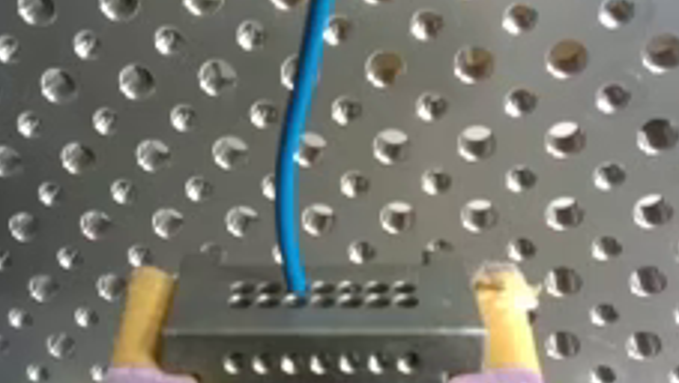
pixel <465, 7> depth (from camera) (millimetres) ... 198
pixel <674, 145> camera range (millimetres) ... 208
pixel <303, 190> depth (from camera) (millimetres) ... 225
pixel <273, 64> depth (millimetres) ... 210
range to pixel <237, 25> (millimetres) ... 206
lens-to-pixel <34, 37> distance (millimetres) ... 212
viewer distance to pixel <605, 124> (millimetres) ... 207
